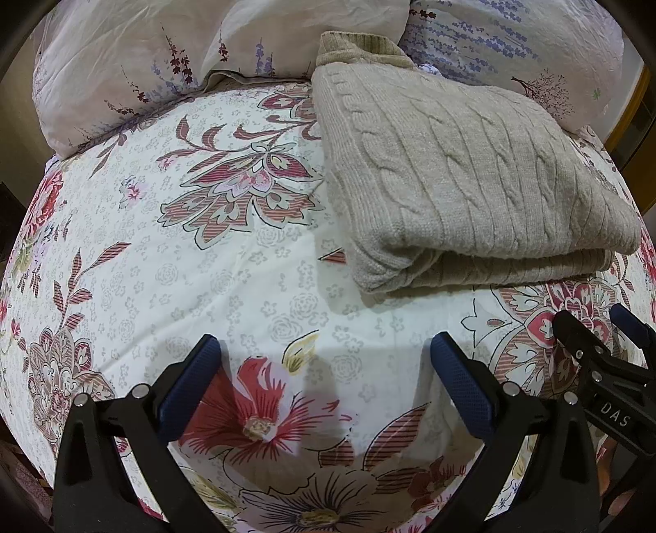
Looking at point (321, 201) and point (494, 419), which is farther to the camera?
point (321, 201)

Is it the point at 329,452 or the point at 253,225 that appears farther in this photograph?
the point at 253,225

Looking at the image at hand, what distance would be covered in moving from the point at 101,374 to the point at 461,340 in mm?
203

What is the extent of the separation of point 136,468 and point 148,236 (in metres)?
0.143

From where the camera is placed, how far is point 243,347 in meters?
0.128

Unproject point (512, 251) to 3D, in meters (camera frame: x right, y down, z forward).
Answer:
(0.093, -0.011, 0.120)

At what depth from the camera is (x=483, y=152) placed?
115 mm

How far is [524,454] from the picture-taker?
0.089 meters

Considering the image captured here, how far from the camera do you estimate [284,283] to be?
143 mm

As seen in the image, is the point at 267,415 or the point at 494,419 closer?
the point at 494,419

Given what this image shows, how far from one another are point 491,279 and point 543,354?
58 millimetres

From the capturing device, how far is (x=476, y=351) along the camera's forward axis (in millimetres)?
127

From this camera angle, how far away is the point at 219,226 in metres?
0.159

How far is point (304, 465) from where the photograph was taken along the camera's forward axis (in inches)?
4.09

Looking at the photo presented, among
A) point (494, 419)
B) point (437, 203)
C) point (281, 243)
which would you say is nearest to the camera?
point (494, 419)

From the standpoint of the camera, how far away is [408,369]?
0.406 feet

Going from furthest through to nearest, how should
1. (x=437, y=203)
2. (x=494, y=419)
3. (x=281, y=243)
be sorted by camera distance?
(x=281, y=243), (x=437, y=203), (x=494, y=419)

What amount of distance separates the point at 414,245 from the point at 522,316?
0.303 ft

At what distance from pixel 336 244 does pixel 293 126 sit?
0.118 meters

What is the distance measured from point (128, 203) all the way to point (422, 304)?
0.710 ft

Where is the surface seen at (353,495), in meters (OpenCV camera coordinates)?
(0.011, 0.099, 0.097)

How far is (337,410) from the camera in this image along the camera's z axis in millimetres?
116

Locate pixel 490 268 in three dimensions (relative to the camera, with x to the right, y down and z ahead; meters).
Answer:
(0.087, -0.003, 0.134)
